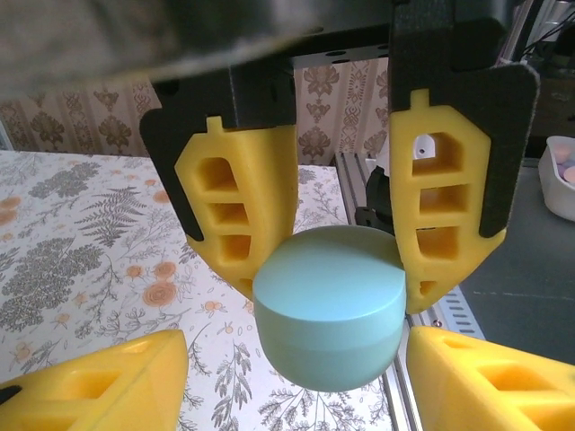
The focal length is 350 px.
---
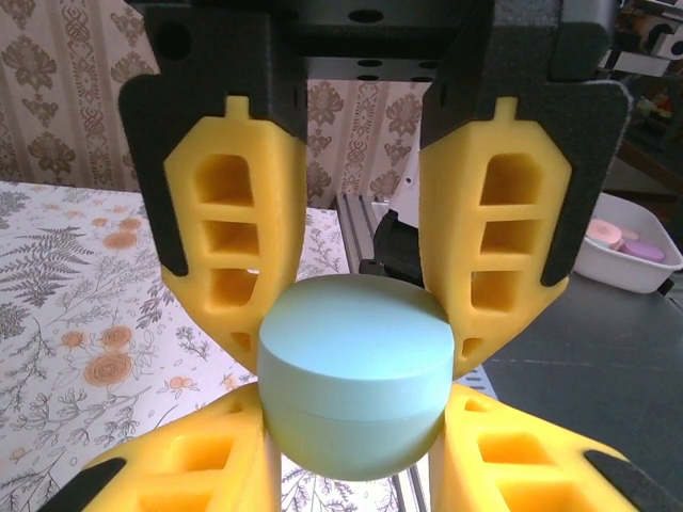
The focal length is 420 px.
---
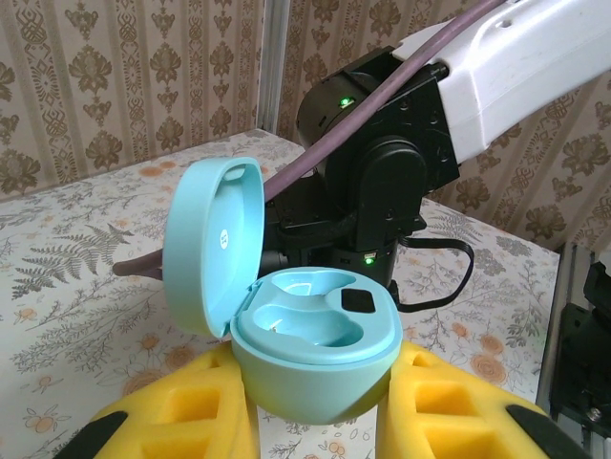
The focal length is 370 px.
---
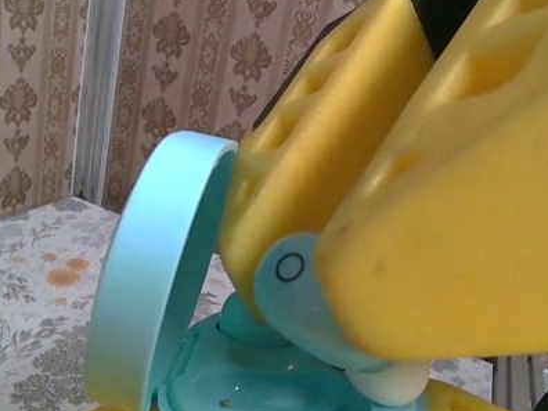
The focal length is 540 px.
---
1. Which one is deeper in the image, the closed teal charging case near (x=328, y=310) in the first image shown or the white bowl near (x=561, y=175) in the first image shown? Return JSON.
{"value": "white bowl"}
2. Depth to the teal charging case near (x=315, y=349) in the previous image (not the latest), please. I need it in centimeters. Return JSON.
{"value_cm": 7.1}
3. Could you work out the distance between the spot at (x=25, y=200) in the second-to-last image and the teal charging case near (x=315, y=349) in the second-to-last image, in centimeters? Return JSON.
{"value_cm": 63.5}
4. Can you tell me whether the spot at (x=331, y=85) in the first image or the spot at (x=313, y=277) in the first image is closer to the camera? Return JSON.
{"value": "spot at (x=313, y=277) in the first image"}
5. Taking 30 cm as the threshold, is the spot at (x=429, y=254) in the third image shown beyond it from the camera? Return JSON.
{"value": true}
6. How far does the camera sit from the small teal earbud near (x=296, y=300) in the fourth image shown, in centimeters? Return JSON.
{"value_cm": 6.7}
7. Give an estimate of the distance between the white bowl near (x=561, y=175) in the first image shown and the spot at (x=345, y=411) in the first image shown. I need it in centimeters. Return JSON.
{"value_cm": 63.2}
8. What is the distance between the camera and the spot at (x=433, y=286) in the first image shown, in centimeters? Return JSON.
{"value_cm": 9.3}
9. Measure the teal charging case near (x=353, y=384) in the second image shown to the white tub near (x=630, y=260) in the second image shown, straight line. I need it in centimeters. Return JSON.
{"value_cm": 71.6}
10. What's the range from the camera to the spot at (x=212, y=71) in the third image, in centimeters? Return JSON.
{"value_cm": 79.1}
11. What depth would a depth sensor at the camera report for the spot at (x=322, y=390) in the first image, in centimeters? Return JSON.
{"value_cm": 8.4}
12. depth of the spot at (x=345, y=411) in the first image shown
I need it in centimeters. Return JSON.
{"value_cm": 32.9}
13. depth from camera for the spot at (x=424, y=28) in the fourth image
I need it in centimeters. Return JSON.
{"value_cm": 10.1}
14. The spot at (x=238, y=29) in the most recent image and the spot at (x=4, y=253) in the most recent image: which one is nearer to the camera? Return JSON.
{"value": "spot at (x=4, y=253) in the most recent image"}
